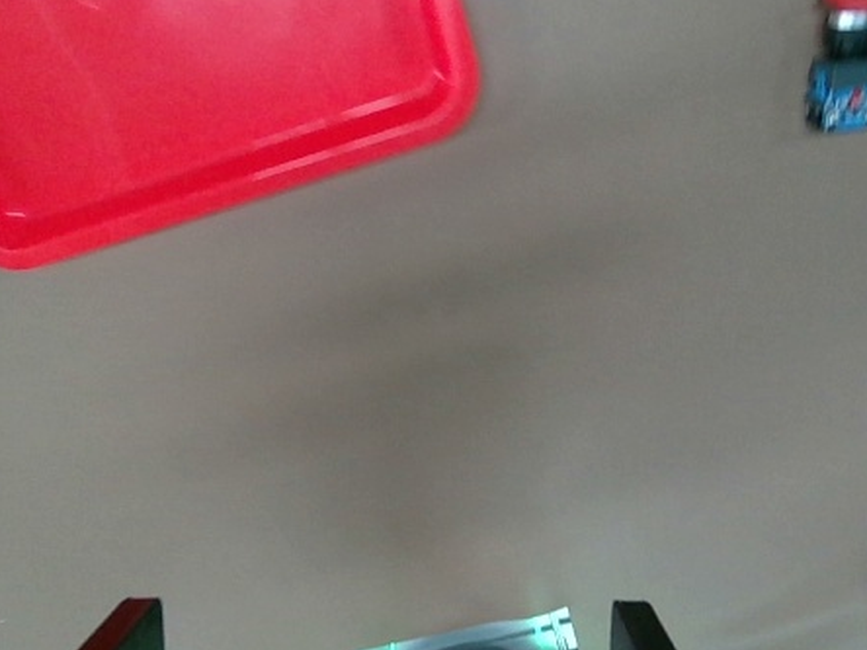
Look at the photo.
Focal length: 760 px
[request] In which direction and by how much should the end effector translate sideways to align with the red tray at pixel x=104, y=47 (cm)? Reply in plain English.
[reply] Measured left/right from the fingertips, the red tray sits 18.3 cm to the left.
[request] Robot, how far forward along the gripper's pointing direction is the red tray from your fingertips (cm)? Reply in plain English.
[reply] Measured along the approach axis, the fingertips are short of the red tray by 28.9 cm.
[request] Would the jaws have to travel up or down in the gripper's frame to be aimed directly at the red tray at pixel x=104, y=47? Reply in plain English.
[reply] In the end effector's frame, pointing straight at the red tray at pixel x=104, y=47 requires the gripper to move up.
